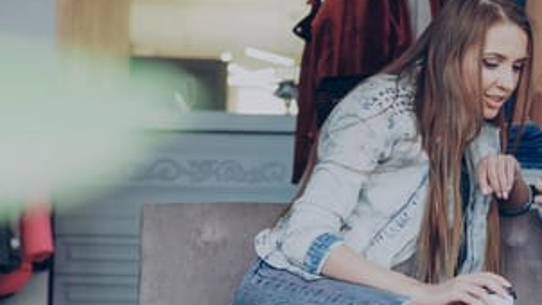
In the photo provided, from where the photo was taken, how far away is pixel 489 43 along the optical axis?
243 centimetres

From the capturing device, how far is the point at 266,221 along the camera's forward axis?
289cm

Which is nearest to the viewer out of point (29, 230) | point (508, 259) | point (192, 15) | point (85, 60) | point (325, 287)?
point (325, 287)

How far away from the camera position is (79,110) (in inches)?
196

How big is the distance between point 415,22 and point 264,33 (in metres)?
2.86

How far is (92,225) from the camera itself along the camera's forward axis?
15.9ft

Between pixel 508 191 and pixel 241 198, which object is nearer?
pixel 508 191

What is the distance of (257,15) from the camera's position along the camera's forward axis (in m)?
6.98

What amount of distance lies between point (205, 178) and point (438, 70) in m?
2.52

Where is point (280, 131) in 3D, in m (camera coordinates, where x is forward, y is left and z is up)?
(5.01, -0.03, 0.07)

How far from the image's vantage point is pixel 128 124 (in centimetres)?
497

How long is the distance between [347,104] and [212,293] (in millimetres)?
557

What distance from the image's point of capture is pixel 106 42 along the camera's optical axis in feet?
19.8

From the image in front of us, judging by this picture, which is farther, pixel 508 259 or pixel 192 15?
pixel 192 15

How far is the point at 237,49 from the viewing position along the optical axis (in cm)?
683

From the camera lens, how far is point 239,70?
6.62 metres

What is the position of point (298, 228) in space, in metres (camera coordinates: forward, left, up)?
(2.37, -0.05, -0.12)

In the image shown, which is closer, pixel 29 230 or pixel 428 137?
pixel 428 137

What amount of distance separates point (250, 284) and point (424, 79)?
46 centimetres

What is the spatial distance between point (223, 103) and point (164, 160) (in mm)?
1575

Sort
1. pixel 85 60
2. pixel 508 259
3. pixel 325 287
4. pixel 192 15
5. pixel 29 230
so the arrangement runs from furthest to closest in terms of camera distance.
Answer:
pixel 192 15
pixel 85 60
pixel 29 230
pixel 508 259
pixel 325 287

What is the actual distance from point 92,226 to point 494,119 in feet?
8.14

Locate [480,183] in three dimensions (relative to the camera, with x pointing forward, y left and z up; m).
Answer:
(2.46, -0.36, -0.05)
